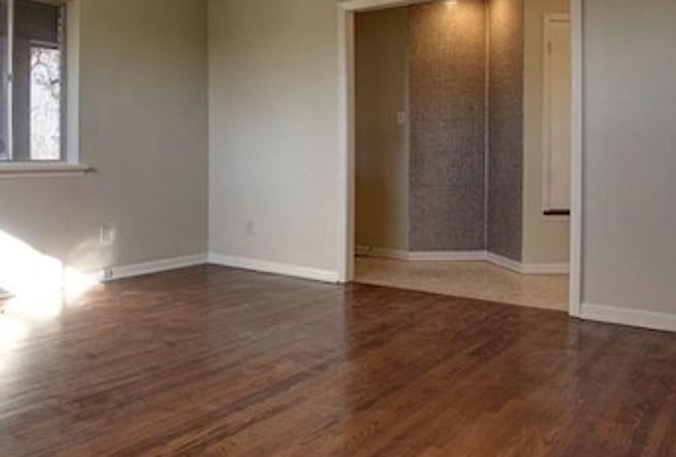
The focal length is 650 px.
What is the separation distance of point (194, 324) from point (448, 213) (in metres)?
3.46

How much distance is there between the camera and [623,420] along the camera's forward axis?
2816 millimetres

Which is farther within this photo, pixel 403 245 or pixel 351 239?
pixel 403 245

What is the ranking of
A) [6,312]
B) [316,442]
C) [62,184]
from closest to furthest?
[316,442], [6,312], [62,184]

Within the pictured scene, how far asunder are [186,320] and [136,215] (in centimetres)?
166

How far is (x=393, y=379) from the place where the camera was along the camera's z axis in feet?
10.2

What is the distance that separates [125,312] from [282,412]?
1.81m

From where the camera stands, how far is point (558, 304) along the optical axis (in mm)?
4805

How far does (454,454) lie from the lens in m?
2.41

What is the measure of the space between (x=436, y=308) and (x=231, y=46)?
2.93 meters

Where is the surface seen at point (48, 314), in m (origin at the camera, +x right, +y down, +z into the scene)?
(-1.83, 0.55, 3.93)

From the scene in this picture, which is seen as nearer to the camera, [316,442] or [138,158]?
[316,442]

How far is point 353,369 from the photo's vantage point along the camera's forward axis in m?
3.22

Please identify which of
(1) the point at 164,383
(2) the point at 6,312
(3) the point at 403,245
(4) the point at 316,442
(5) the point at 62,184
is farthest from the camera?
(3) the point at 403,245

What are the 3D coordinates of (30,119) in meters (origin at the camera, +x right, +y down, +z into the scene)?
(-2.30, -0.81, 4.49)

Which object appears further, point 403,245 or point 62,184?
point 403,245

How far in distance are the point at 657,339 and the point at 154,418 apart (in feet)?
9.30

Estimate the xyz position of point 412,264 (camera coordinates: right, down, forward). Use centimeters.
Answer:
(66, 32, 632)

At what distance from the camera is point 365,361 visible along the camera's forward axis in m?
3.34

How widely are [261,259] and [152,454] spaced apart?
3554 mm

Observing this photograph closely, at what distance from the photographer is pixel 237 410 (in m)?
2.64

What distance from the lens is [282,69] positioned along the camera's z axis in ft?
17.8

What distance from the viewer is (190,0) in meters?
5.62
